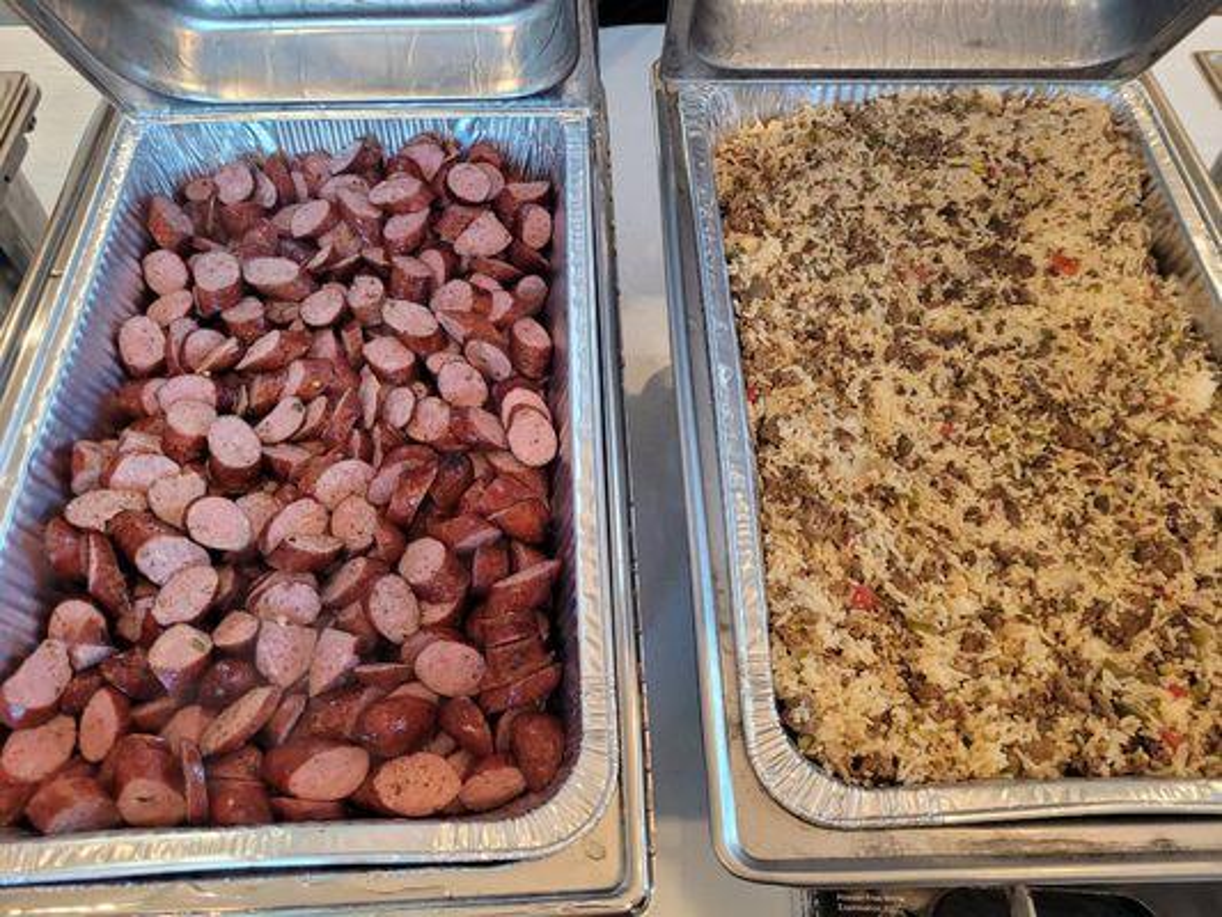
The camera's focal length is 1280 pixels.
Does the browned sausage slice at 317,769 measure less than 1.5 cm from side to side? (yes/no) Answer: No.
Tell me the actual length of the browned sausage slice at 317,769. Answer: ~5.2 cm.
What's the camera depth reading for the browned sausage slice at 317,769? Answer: ~64.3 cm.
